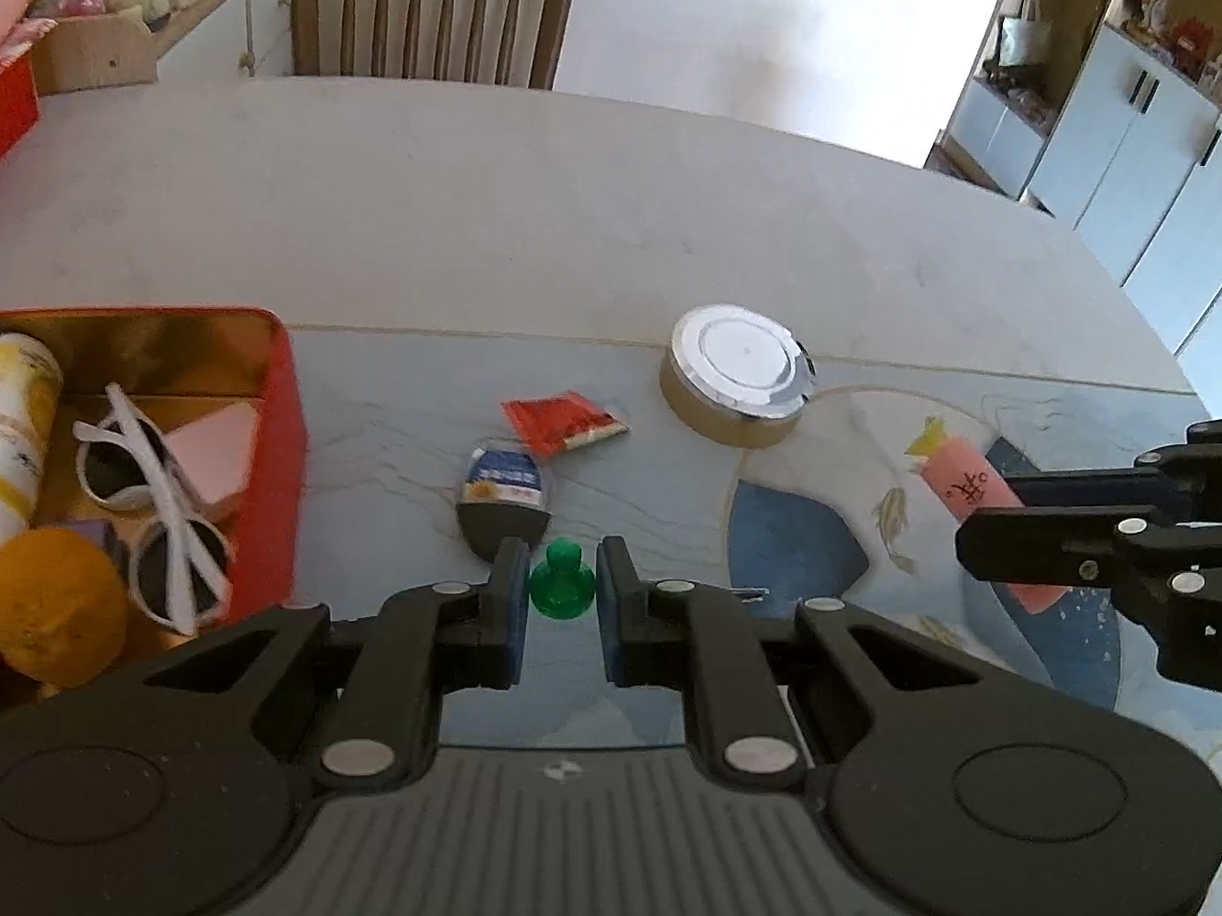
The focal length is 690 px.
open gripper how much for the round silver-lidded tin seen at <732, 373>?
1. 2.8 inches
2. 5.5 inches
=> 1.
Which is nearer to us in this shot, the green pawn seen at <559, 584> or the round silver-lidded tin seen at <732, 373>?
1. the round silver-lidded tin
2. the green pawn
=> 2.
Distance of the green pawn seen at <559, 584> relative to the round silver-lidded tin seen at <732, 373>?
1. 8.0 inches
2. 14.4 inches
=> 1.
